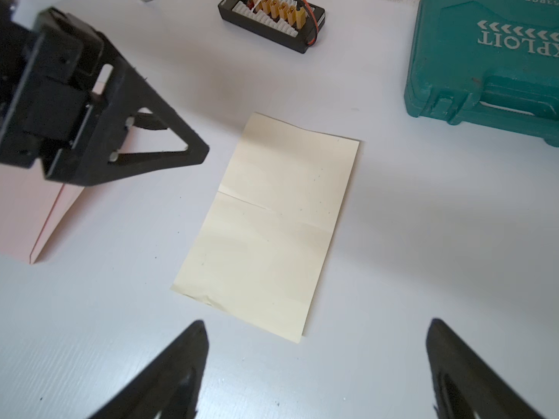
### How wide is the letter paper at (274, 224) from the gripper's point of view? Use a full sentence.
The letter paper at (274, 224) is approximately 14.1 cm in width.

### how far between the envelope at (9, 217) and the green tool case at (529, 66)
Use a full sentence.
The green tool case at (529, 66) lies at a distance from the envelope at (9, 217) of about 60.1 cm.

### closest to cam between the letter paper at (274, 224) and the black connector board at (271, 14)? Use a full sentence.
Measured from the camera, the closer of the letter paper at (274, 224) and the black connector board at (271, 14) is the letter paper.

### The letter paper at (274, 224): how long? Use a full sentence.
The physical length of the letter paper at (274, 224) comes to roughly 21.3 cm.

